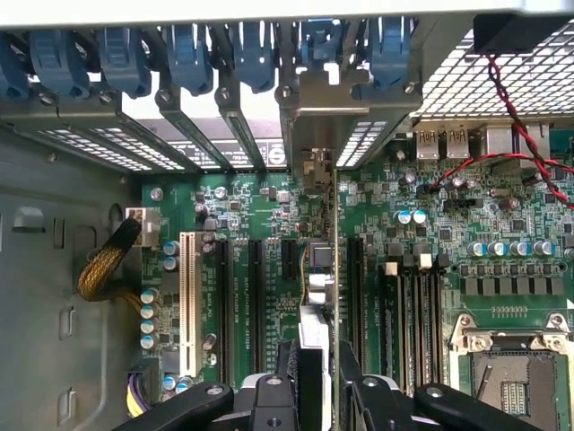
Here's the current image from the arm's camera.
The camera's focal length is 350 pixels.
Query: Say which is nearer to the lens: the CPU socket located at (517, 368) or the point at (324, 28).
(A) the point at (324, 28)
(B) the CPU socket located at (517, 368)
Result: (A) the point at (324, 28)
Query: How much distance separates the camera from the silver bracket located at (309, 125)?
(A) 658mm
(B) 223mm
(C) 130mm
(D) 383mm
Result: (C) 130mm
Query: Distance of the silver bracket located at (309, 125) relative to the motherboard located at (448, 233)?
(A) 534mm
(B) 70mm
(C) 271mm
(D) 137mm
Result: (D) 137mm
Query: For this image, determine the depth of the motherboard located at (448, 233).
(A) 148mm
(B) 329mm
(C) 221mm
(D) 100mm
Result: (C) 221mm
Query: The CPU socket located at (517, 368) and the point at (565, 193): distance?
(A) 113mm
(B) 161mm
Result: (A) 113mm
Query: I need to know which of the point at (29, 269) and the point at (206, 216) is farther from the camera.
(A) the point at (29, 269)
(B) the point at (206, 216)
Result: (B) the point at (206, 216)
